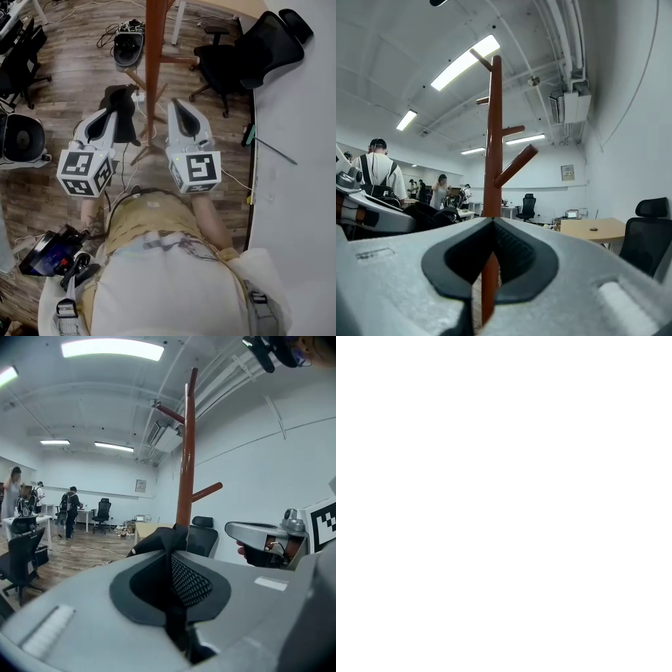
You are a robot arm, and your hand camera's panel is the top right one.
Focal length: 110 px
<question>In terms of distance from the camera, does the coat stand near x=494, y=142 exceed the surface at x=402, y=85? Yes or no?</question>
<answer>No.</answer>
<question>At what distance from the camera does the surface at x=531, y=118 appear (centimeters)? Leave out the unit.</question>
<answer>315.9</answer>
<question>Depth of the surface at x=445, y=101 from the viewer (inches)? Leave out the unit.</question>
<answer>98.7</answer>
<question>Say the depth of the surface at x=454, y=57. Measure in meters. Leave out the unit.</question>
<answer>1.477</answer>
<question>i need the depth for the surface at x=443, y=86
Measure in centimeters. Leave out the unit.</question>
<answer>134.2</answer>
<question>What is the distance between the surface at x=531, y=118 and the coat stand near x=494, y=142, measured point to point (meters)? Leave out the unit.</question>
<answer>3.397</answer>
